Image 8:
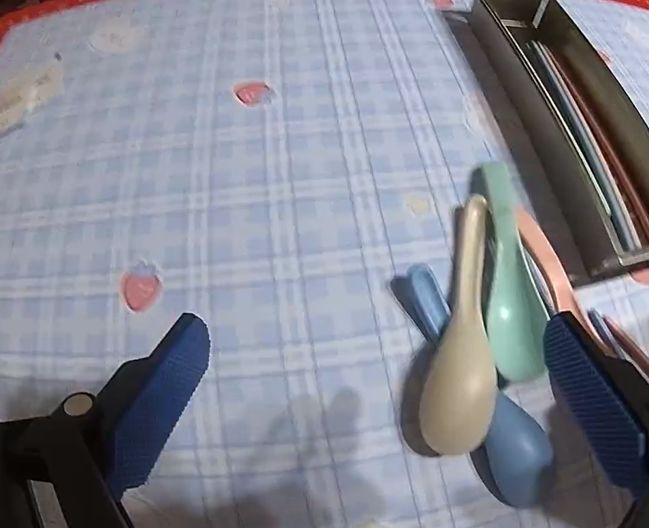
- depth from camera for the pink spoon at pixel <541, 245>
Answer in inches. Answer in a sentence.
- The z-distance from the camera to the pink spoon at pixel <541, 245> is 8.7 in.
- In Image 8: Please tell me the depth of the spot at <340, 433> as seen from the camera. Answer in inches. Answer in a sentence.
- The z-distance from the camera to the spot at <340, 433> is 7.9 in.
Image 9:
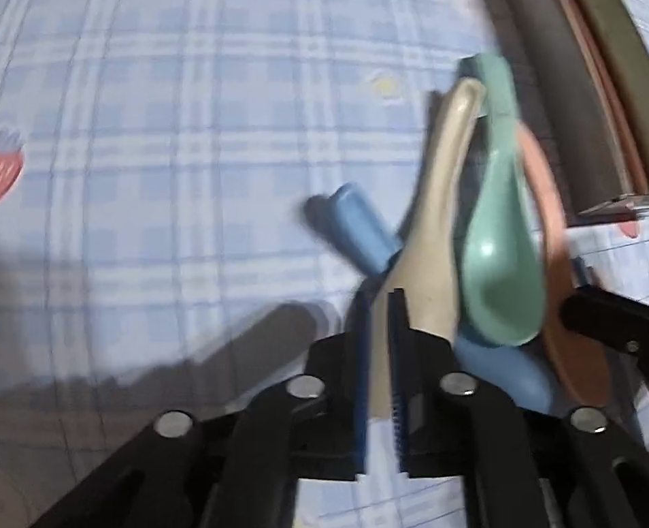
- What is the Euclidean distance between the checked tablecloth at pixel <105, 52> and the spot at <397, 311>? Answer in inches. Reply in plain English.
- Straight-line distance, the checked tablecloth at pixel <105, 52> to the spot at <397, 311>: 6.2 in.
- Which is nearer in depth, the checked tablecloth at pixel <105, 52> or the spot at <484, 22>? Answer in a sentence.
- Between the checked tablecloth at pixel <105, 52> and the spot at <484, 22>, the one that comes first in depth is the checked tablecloth at pixel <105, 52>.
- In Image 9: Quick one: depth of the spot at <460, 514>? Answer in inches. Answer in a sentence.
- The range from the camera to the spot at <460, 514> is 6.0 in.
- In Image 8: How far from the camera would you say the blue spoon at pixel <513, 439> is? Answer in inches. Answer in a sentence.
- The estimated depth of the blue spoon at pixel <513, 439> from the camera is 7.2 in.
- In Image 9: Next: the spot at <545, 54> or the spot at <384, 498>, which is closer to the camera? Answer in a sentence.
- Between the spot at <545, 54> and the spot at <384, 498>, the lens is nearest to the spot at <384, 498>.
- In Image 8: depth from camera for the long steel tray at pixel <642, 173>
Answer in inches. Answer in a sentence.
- The distance between the camera and the long steel tray at pixel <642, 173> comes out to 9.8 in.
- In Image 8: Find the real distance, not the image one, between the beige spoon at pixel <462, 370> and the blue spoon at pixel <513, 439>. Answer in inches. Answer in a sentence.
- From the beige spoon at pixel <462, 370> to the blue spoon at pixel <513, 439> it is 1.8 in.
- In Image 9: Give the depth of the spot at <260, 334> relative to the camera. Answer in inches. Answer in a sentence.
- The distance between the lens and the spot at <260, 334> is 5.8 in.
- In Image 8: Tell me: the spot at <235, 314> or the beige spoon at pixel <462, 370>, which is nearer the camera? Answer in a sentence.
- The spot at <235, 314> and the beige spoon at pixel <462, 370> differ in depth, and the closer of them is the beige spoon at pixel <462, 370>.
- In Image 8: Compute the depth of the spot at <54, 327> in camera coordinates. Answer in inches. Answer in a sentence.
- The camera is separated from the spot at <54, 327> by 8.5 in.
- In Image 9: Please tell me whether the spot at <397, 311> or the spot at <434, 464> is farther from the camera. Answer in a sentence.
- When the spot at <397, 311> and the spot at <434, 464> are compared by camera distance, the farther is the spot at <397, 311>.
